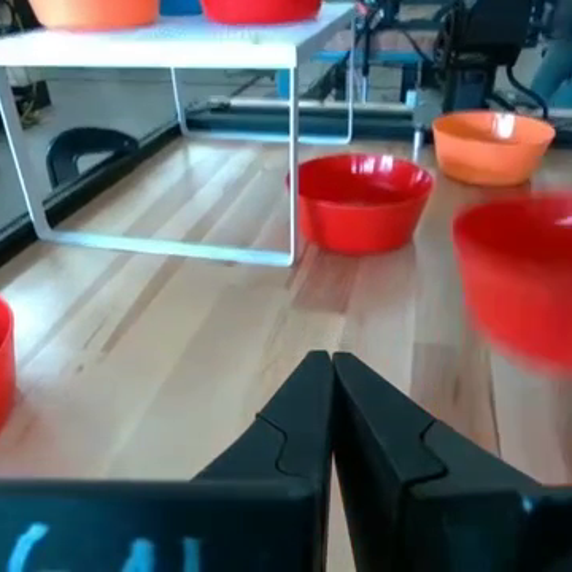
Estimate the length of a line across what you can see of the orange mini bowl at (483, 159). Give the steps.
True span ≈ 10.3 cm
Edge pixels: (436, 148), (547, 148)
Apparent span = 547 − 436 = 111 px
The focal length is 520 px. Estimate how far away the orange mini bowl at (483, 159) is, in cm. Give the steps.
Distance = focal length × true span ÷ apparent span = 520 × 10.3 ÷ 111 = 48.3 cm
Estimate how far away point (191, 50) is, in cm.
31.9
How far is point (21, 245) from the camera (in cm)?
41.6
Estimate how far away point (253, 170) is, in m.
0.563
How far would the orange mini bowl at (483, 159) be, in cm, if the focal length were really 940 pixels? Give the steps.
Distance = focal length × true span ÷ apparent span = 940 × 10.3 ÷ 111 = 87.2 cm
